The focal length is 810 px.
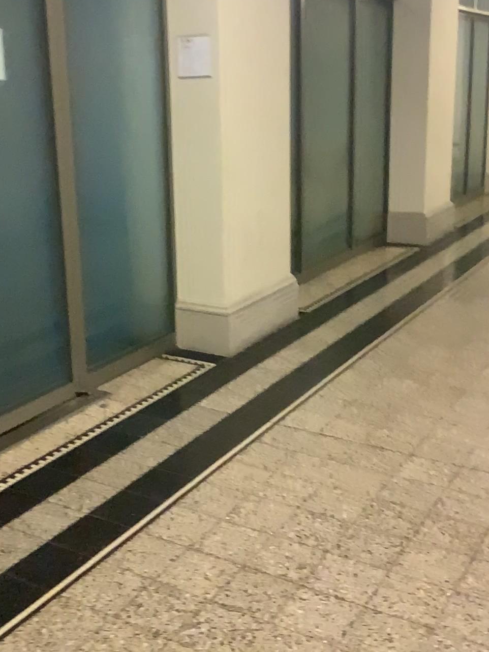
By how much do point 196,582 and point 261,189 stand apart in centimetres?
275

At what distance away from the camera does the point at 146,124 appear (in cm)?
442

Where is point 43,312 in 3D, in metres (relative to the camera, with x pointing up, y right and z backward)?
(0.07, -0.94, -3.78)

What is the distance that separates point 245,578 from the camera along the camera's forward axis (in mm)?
2553

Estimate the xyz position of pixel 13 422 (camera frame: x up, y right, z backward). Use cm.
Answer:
(-43, -104, -366)

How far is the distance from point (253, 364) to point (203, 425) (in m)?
0.79

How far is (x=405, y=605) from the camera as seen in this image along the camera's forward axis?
243cm

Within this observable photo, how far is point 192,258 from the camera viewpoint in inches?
177

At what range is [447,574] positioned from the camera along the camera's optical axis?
2.57m

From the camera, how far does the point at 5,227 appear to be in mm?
3483

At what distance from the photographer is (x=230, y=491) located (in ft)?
10.1

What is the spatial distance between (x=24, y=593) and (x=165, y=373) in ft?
6.22

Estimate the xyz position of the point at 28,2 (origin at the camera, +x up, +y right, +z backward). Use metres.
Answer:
(1.41, -0.94, -3.41)

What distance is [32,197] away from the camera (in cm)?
361

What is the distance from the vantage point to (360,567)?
2611mm

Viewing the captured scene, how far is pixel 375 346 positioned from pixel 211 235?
43.5 inches

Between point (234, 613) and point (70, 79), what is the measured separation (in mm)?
2399

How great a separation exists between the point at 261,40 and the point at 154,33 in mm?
630
